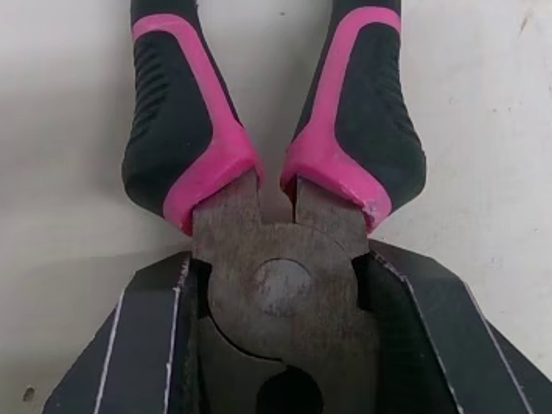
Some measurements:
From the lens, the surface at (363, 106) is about 9.5 cm away.
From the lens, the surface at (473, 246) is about 11.0 cm away.
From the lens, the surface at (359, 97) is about 9.6 cm away.
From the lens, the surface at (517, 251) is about 11.0 cm away.
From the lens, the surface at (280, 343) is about 7.9 cm away.
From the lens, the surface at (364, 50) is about 10.2 cm away.
